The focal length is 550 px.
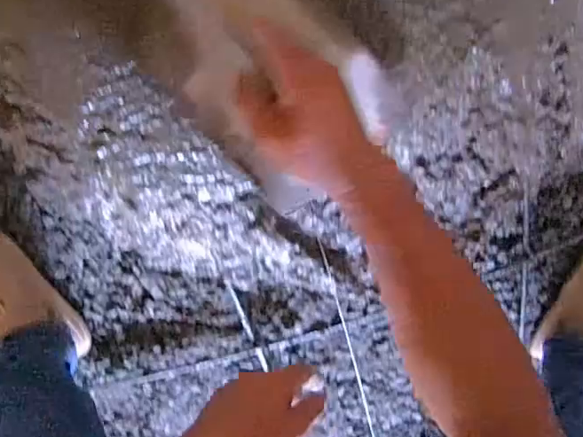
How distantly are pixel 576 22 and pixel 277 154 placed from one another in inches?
14.67

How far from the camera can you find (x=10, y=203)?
60.0 cm

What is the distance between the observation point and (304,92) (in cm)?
37.2

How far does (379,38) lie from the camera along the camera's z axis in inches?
18.23

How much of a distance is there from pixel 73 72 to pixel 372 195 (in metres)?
0.275

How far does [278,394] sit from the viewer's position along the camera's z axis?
43.9 cm

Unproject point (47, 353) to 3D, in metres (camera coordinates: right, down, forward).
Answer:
(-0.300, 0.174, 0.621)

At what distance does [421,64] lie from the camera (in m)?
0.490

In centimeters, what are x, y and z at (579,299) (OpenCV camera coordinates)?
(46.8, 13.1, 78.4)

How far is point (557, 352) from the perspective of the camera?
83.1 cm

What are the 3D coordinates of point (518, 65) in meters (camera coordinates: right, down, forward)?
(0.241, -0.153, 0.519)

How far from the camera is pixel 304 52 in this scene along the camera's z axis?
0.380 m

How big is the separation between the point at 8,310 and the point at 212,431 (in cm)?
35.8

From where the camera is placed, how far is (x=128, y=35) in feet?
1.335

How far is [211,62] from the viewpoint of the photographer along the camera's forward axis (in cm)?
39.5

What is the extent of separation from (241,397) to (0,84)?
362 mm
